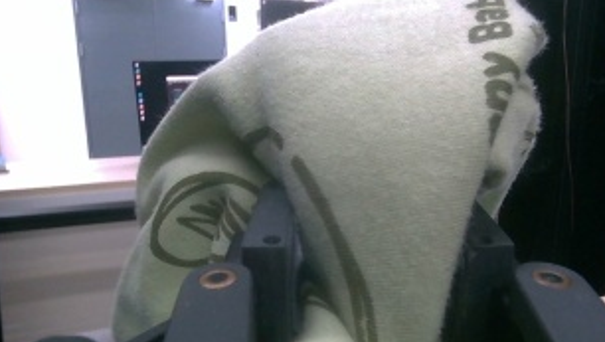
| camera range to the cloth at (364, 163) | 7 cm |
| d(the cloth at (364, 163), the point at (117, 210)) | 108 cm |
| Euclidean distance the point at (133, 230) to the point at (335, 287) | 142 cm |
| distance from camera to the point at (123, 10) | 420 cm |
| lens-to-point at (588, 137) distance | 141 cm |
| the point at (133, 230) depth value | 138 cm |
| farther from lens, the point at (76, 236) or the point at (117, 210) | the point at (76, 236) |
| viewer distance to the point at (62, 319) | 133 cm |
